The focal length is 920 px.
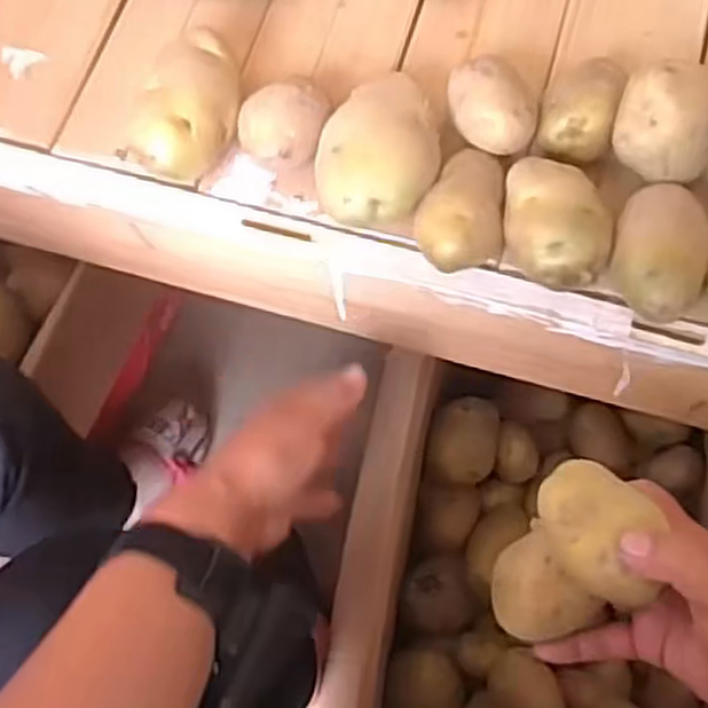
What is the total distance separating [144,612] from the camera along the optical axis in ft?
1.363

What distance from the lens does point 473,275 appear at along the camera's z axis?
0.558 m

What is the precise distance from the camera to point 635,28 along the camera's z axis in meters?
0.635

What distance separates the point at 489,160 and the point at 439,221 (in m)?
0.057

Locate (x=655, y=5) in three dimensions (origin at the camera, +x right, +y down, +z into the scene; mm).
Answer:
(213, -242, 643)

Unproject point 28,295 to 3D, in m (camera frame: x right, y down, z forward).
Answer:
(-0.277, -0.048, 0.825)

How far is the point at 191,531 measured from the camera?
1.506ft

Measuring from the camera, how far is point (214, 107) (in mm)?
563

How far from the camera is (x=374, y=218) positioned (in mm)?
547

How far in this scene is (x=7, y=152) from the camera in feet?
2.031

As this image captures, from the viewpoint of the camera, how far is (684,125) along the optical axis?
51.1 cm

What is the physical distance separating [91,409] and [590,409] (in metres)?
0.467

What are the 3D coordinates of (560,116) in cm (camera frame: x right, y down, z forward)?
(12.7, -14.2, 55.7)

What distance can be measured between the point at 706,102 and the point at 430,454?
38.7cm

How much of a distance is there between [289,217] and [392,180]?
0.249 feet

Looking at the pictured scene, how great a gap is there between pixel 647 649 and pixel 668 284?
0.649 feet

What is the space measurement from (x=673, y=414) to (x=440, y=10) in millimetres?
320

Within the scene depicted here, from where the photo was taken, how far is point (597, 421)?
83.8cm
